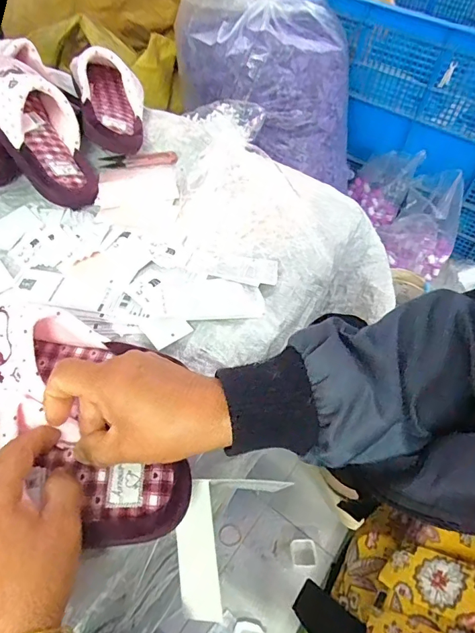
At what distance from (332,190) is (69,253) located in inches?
13.28

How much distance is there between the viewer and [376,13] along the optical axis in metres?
0.92

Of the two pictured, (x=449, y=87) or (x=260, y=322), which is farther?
(x=449, y=87)

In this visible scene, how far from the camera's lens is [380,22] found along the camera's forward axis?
3.016 ft

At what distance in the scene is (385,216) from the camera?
1.20 m

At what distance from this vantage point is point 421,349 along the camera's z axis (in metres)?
0.29

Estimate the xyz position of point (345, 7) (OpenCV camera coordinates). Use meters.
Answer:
(0.234, -0.672, 0.926)

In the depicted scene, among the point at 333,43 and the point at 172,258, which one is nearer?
the point at 172,258

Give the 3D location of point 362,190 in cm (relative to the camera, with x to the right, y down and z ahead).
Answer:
(34.8, -35.1, 118.5)

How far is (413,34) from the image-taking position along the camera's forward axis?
0.91m

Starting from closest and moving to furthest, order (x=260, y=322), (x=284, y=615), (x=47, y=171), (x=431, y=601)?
(x=431, y=601), (x=260, y=322), (x=47, y=171), (x=284, y=615)

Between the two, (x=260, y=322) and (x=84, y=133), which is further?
(x=84, y=133)

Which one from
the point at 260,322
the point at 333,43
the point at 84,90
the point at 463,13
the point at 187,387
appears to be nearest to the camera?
the point at 187,387

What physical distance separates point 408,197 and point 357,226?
0.71 metres

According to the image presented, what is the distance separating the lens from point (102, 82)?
2.026ft

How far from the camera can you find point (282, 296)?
455mm

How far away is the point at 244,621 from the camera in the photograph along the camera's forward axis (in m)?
0.71

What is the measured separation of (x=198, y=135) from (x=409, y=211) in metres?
0.75

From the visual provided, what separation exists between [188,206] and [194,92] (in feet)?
2.09

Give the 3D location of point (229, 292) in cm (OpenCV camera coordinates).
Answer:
(-0.9, -2.5, 44.6)

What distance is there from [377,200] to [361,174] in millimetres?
85

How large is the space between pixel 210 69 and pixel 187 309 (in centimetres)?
71.6

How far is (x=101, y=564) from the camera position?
1.005ft
